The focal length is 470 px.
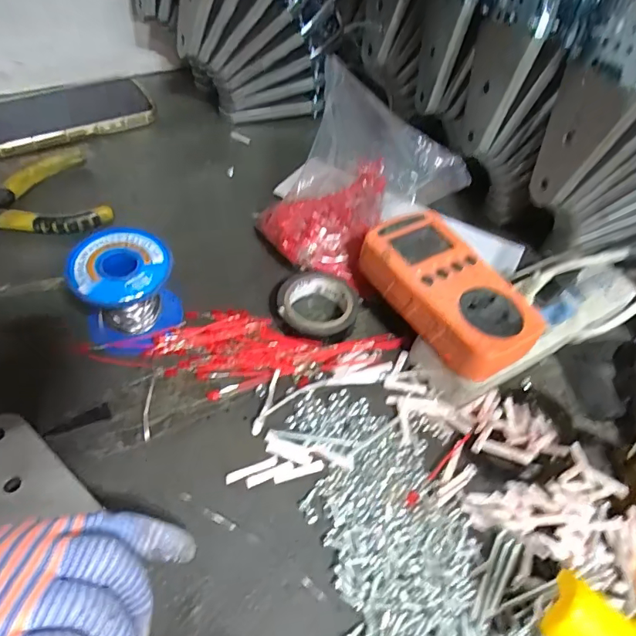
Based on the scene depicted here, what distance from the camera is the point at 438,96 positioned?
418 mm

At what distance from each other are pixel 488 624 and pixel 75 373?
292mm

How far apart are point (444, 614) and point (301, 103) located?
0.48 metres

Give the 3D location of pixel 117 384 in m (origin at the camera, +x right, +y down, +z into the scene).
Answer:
(-0.134, 0.045, 0.317)

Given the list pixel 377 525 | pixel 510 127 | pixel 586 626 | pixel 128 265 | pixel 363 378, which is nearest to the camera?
pixel 586 626

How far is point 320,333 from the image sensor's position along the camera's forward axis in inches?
13.59

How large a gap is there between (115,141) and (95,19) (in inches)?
5.05

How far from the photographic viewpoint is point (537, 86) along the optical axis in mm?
353

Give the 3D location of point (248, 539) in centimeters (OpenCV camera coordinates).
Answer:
(-3.9, 12.5, 26.8)

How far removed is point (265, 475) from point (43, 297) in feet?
0.70

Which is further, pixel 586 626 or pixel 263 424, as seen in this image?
pixel 263 424

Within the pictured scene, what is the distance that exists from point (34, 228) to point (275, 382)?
9.44 inches

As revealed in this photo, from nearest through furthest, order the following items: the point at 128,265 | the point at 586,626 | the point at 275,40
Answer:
1. the point at 586,626
2. the point at 128,265
3. the point at 275,40

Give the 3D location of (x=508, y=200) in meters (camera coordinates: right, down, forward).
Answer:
(0.178, -0.110, 0.445)

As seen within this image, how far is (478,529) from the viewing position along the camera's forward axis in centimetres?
28.7

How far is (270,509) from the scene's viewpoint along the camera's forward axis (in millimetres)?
279

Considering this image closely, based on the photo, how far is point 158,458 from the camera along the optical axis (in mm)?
288

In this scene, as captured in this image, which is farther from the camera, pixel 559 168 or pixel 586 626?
pixel 559 168

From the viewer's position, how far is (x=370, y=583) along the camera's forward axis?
0.26 meters

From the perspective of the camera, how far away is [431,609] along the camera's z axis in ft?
0.82

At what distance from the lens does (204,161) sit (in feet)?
1.59

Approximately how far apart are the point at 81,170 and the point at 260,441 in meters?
0.32

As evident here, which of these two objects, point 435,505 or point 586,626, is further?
point 435,505
